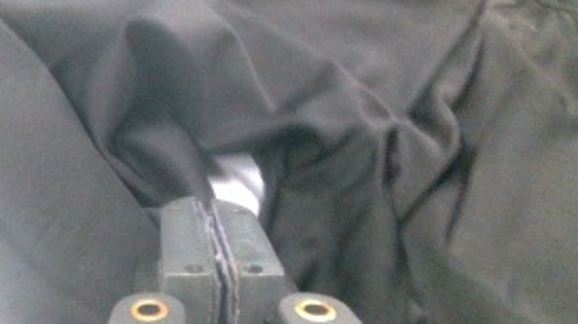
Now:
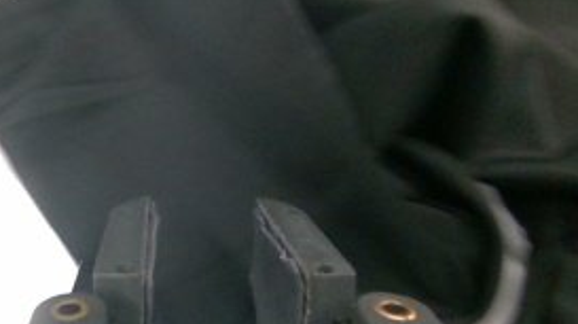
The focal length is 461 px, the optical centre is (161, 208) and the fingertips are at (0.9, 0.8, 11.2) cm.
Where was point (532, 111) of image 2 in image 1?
[247, 84]
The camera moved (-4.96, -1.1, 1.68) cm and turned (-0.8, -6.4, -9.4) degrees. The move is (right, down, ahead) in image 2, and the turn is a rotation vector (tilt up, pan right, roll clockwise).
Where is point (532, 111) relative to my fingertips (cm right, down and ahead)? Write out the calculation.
In image 1: (247, 84)
Lens distortion: small
Without the rotation = (247, 84) rotated by (0.8, 6.4, 9.4) degrees = (322, 94)
Parallax in x = 322 - 532 = -210 px
Pixels from centre = 322 - 161 = 161 px
Depth = (focal length * move right - pixels from centre * move ahead) / parallax = (461 * (-4.96) - 161 * 1.68) / (-210) = (-2286.56 - 270.48) / (-210) = -2557.04 / (-210) = 12.2 cm
Right of the camera = (x - centre x) * depth / focal length = (532 - 161) * 12.2 / 461 = 9.8 cm
Down from the camera = (y - centre y) * depth / focal length = (111 - 208) * 12.2 / 461 = -2.6 cm
From the fingertips = (right, down, depth) - fingertips = (9.8, -2.6, 12.2) - (0.9, 0.8, 11.2) = (8.9, -3.4, 1.0) cm
Would closing now pinch that exact spot? no
